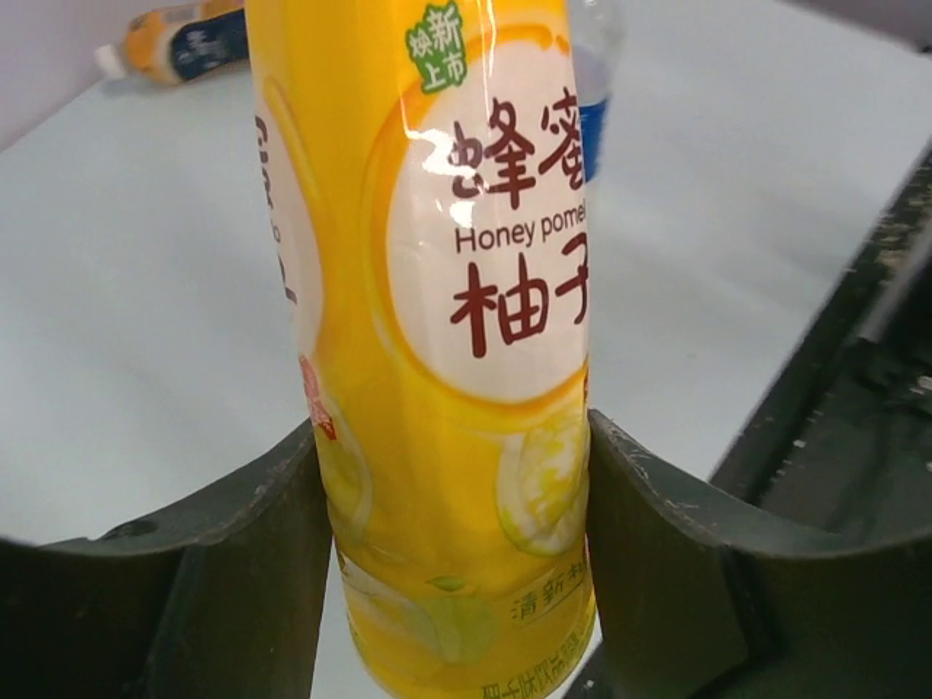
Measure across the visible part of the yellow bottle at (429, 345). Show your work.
Real size ≈ 4.8 cm
Endpoints: (300, 357), (587, 332)
Size in pixels = sqrt((587 - 300)^2 + (357 - 332)^2) = 288 px
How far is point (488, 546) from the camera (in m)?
0.099
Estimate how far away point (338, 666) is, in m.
0.350
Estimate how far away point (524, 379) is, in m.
0.090
